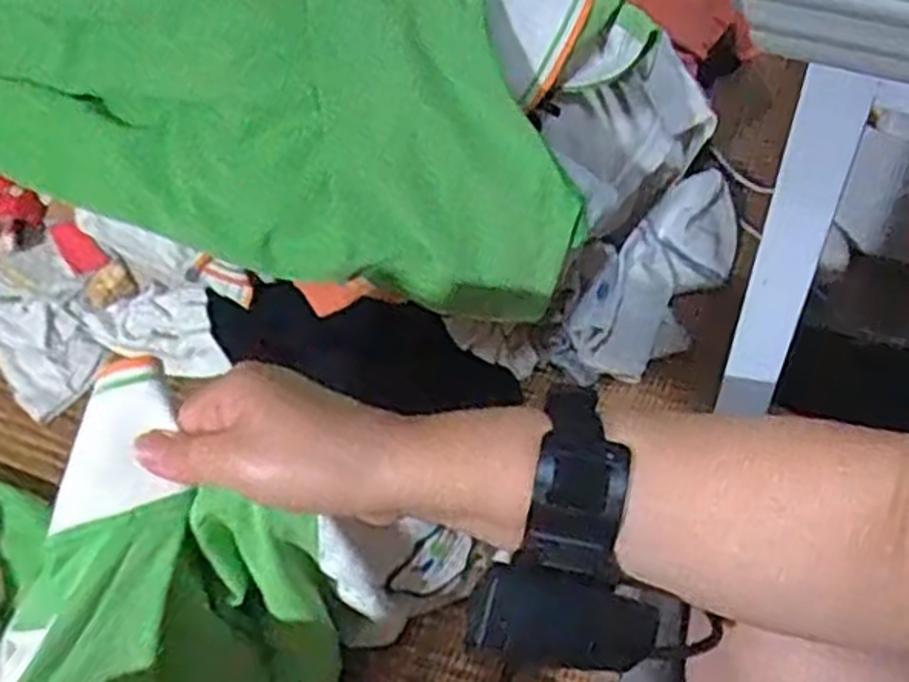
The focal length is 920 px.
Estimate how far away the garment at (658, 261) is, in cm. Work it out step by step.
Edge pixels: (723, 175), (573, 375)
Real span ≈ 17.5 cm
Apparent span = √((723 − 573)² + (375 − 175)²) = 250 px
Depth = focal length × real span / apparent span = 920 × 17.5 / 250 = 64.4 cm
